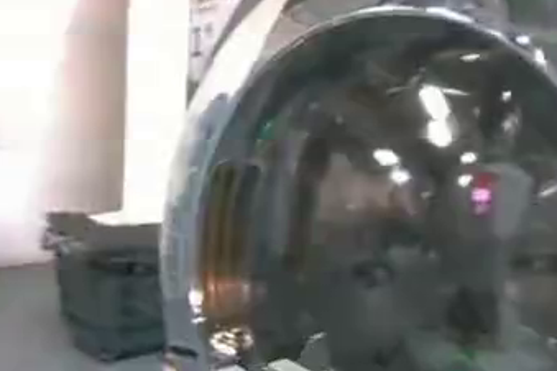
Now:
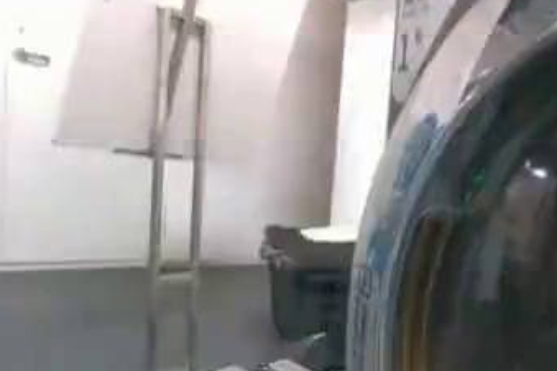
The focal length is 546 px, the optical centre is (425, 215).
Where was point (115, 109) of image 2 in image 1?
out of view
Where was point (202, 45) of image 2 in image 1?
out of view
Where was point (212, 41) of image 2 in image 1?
out of view
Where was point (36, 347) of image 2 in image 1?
out of view
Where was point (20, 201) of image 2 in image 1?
out of view
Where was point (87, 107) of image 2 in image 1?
out of view
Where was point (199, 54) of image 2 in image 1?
out of view
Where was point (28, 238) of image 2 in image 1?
out of view
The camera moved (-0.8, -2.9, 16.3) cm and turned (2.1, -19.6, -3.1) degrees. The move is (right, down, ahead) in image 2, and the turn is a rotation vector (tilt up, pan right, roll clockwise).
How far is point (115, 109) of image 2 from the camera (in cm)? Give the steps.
Match in image 1: out of view, so can't triangulate
Estimated depth ≈ 134.0 cm
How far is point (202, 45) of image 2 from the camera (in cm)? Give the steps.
Match in image 1: out of view, so can't triangulate
Estimated depth ≈ 144.9 cm
